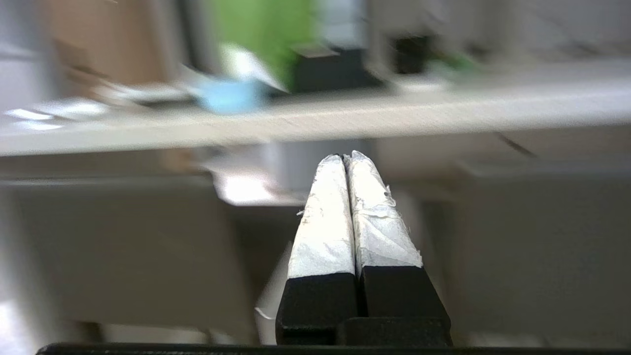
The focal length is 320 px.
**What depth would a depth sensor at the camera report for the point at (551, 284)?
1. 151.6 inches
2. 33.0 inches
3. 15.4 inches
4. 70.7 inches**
3.

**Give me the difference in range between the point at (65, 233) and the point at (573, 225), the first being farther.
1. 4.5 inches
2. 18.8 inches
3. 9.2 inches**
1.

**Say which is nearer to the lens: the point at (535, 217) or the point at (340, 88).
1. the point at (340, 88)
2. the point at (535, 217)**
2.

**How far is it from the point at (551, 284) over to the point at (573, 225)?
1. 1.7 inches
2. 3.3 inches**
2.

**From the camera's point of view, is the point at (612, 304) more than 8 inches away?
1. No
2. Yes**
2.

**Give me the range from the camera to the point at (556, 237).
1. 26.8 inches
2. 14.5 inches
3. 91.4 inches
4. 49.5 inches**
2.

